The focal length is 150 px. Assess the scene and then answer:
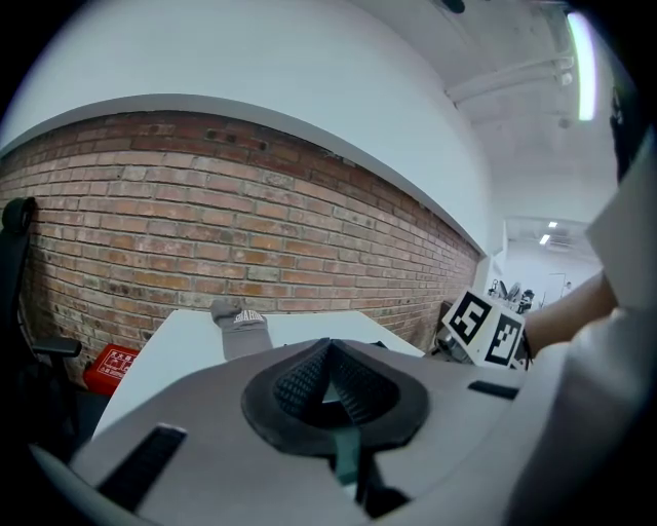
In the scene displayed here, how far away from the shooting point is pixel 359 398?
6.8cm

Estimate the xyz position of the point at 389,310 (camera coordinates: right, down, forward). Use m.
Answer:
(0.381, 0.301, 0.914)

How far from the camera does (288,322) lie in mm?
558

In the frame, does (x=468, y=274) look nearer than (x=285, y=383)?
No

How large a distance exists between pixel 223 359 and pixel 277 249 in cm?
39.0

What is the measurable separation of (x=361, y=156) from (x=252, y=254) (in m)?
0.561

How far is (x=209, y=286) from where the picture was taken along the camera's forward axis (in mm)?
462

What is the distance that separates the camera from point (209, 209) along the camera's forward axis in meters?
0.427

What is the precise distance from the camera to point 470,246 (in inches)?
61.43

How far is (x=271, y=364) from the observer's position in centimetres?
6.7

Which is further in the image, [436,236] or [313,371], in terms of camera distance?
[436,236]

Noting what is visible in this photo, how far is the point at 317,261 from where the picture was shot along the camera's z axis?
2.093 feet

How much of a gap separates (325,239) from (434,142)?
3.195ft

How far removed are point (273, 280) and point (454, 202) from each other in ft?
4.207

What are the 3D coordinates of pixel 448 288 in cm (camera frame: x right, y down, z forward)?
(122.0, 25.9, 134.9)

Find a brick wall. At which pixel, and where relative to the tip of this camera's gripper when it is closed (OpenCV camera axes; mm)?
(205, 215), offset (-416, -212, 314)

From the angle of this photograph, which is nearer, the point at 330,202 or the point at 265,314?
the point at 265,314

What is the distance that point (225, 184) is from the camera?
0.435 m
